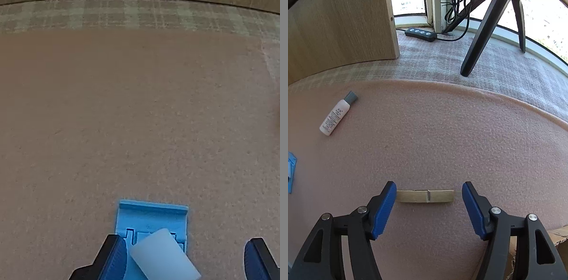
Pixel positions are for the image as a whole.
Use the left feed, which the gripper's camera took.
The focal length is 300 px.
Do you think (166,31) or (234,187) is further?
(166,31)

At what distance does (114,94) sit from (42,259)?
0.389 feet

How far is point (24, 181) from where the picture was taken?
172 mm

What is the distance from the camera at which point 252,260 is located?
99 millimetres

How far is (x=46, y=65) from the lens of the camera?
0.220m

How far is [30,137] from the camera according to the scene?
0.616ft

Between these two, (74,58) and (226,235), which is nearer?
(226,235)

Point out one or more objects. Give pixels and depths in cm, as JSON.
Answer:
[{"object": "white block", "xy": [167, 262], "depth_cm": 13.6}]

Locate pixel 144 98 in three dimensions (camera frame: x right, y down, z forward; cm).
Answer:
(0.3, -2.9, 20.6)

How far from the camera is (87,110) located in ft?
0.654

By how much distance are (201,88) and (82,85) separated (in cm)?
8.7

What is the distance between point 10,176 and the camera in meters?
0.173

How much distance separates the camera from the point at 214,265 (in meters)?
0.150

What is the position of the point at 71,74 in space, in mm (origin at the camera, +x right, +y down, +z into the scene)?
(-52, -49, 216)

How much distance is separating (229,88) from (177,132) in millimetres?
58

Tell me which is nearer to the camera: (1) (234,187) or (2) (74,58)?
(1) (234,187)

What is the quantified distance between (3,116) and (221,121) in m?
0.154

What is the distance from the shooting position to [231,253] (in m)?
0.153
